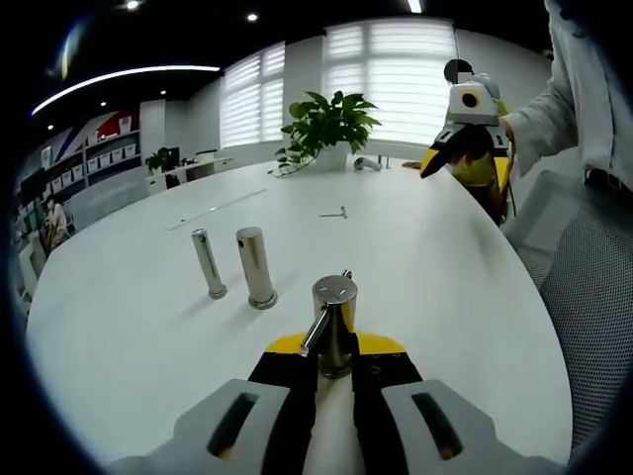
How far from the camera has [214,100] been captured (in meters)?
3.04

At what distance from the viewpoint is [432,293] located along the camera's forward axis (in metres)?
0.17

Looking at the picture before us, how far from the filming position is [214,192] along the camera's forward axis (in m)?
0.55

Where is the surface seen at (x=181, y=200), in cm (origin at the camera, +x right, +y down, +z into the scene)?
(-45.6, -12.4, 50.7)

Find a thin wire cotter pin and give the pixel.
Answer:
(315, 332)

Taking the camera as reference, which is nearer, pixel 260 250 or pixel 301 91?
pixel 260 250

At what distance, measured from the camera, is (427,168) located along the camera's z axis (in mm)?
238

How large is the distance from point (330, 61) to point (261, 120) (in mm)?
1456

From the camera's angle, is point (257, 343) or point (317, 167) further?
point (317, 167)

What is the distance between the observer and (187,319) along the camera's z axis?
13.6 cm

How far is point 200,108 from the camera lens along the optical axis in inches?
128.28

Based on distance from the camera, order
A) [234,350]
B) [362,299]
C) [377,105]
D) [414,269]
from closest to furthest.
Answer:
[234,350], [362,299], [414,269], [377,105]

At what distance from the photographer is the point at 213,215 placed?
36.8 cm

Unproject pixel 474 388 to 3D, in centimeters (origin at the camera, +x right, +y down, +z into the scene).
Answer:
(9.1, 9.4, 8.4)

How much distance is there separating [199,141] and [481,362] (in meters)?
5.18

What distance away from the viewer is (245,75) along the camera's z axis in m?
2.60

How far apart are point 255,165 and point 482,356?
1295 millimetres

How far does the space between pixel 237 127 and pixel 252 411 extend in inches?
159.19
